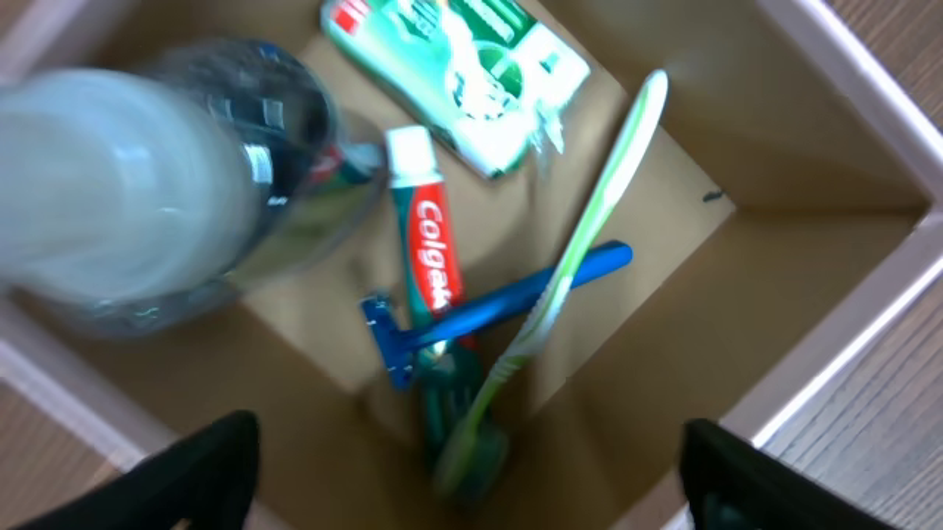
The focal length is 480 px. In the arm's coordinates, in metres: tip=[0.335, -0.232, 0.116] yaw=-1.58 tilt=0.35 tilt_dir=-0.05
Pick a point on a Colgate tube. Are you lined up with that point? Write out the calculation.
Colgate tube: at (425, 237)
Where the gripper would land: (466, 326)
Offset right in the picture ≈ -0.017 m
Offset up in the picture ≈ 0.035 m
Picture right, in the arm's axes = (cos(yaw), sin(yaw)) = (cos(-1.58), sin(-1.58)) = (-0.009, -1.000)
Picture up, in the arm's axes = (-sin(yaw), cos(yaw)) = (1.000, -0.009)
Move = offset right × picture right + offset up × picture up = -0.017 × (-0.009, -1.000) + 0.035 × (1.000, -0.009) = (0.035, 0.017) m
Target = tip + move = (0.335, -0.232) + (0.035, 0.017) = (0.370, -0.215) m
Length of the move = √(0.035² + 0.017²) = 0.039 m
Lined up (within 0.02 m)? 0.039 ≥ 0.02, so no
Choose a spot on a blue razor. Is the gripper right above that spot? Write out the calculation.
Blue razor: at (492, 305)
Where the gripper would land: (466, 326)
Offset right in the picture ≈ 0.010 m
Offset up in the picture ≈ 0.008 m
Picture right, in the arm's axes = (cos(yaw), sin(yaw)) = (cos(-1.58), sin(-1.58)) = (-0.009, -1.000)
Picture up, in the arm's axes = (-sin(yaw), cos(yaw)) = (1.000, -0.009)
Move = offset right × picture right + offset up × picture up = 0.010 × (-0.009, -1.000) + 0.008 × (1.000, -0.009) = (0.008, -0.010) m
Target = tip + move = (0.335, -0.232) + (0.008, -0.010) = (0.343, -0.242) m
Length of the move = √(0.008² + (-0.010)²) = 0.013 m
Lined up (within 0.02 m)? 0.013 < 0.02, so yes
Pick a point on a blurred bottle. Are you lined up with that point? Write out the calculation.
Blurred bottle: at (164, 177)
Where the gripper would land: (466, 326)
Offset right in the picture ≈ -0.053 m
Offset up in the picture ≈ 0.050 m
Picture right, in the arm's axes = (cos(yaw), sin(yaw)) = (cos(-1.58), sin(-1.58)) = (-0.009, -1.000)
Picture up, in the arm's axes = (-sin(yaw), cos(yaw)) = (1.000, -0.009)
Move = offset right × picture right + offset up × picture up = -0.053 × (-0.009, -1.000) + 0.050 × (1.000, -0.009) = (0.050, 0.053) m
Target = tip + move = (0.335, -0.232) + (0.050, 0.053) = (0.385, -0.179) m
Length of the move = √(0.050² + 0.053²) = 0.073 m
Lined up (within 0.02 m)? 0.073 ≥ 0.02, so no
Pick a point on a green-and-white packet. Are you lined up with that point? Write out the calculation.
Green-and-white packet: at (464, 66)
Where the gripper would land: (466, 326)
Offset right in the picture ≈ -0.002 m
Offset up in the picture ≈ 0.097 m
Picture right, in the arm's axes = (cos(yaw), sin(yaw)) = (cos(-1.58), sin(-1.58)) = (-0.009, -1.000)
Picture up, in the arm's axes = (-sin(yaw), cos(yaw)) = (1.000, -0.009)
Move = offset right × picture right + offset up × picture up = -0.002 × (-0.009, -1.000) + 0.097 × (1.000, -0.009) = (0.097, 0.001) m
Target = tip + move = (0.335, -0.232) + (0.097, 0.001) = (0.432, -0.231) m
Length of the move = √(0.097² + 0.001²) = 0.097 m
Lined up (within 0.02 m)? 0.097 ≥ 0.02, so no
